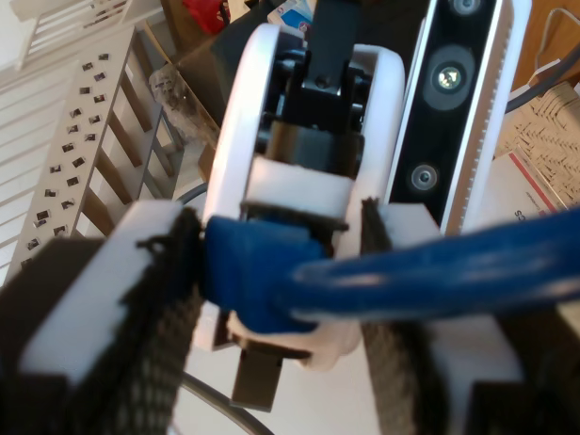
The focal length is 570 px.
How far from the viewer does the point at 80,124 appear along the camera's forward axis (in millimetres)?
3087

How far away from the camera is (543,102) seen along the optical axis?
4.382 feet

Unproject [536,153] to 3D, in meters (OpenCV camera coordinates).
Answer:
(0.621, -0.163, 1.453)

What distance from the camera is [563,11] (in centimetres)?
179.6

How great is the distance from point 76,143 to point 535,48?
7.382ft

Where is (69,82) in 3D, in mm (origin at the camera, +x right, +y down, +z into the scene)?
(-1199, -734, 3150)

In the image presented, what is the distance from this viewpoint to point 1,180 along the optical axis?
9.842 ft

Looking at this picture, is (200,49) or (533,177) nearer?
(533,177)

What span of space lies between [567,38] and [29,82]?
262.3 cm

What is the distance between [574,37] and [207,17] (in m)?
1.877

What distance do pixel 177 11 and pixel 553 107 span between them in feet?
7.634

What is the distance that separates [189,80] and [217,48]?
4.462 feet

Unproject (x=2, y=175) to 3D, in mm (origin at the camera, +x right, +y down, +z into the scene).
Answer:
(-1487, -217, 3002)

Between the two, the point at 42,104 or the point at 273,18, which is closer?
the point at 273,18

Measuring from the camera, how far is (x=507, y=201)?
59.34 inches

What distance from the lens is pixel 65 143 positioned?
304.7 centimetres

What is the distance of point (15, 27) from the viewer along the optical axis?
3156 millimetres

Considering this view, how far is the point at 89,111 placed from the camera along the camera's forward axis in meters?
3.110

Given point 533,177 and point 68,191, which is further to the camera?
point 68,191

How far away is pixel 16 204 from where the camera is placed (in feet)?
9.804

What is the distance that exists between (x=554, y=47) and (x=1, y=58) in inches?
108.80
